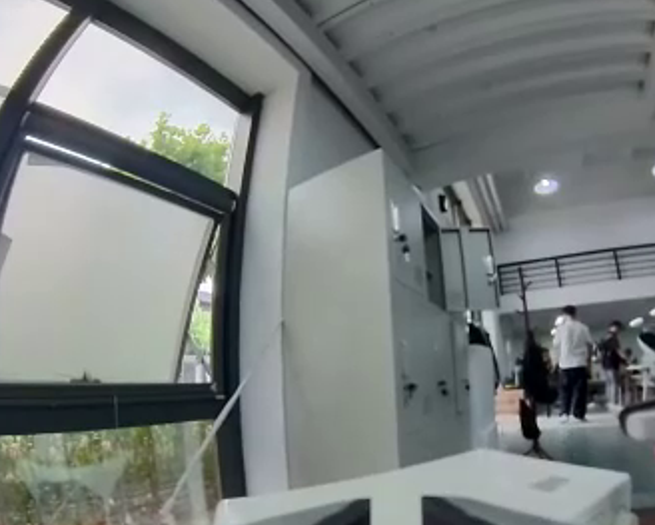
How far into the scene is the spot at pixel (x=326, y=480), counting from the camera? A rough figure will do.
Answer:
73 cm
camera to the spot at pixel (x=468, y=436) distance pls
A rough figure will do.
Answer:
118 cm
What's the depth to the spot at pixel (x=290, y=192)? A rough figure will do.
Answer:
119 cm
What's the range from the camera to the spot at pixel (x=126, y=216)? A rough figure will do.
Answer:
108 cm
